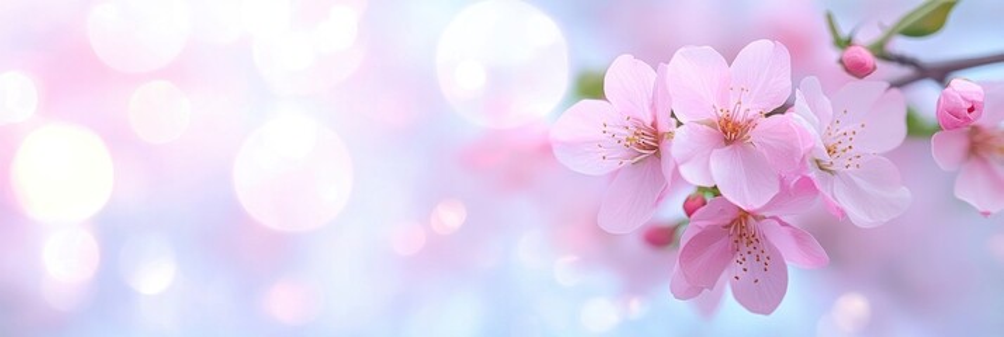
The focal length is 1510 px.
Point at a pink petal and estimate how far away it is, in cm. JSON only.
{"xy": [761, 281], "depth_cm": 31.4}
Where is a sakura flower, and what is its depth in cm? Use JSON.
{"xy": [622, 142], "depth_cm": 30.9}
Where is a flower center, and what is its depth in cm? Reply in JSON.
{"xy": [748, 247], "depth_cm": 31.1}
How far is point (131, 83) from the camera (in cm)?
42.8
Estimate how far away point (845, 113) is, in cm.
31.6
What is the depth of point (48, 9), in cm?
42.9
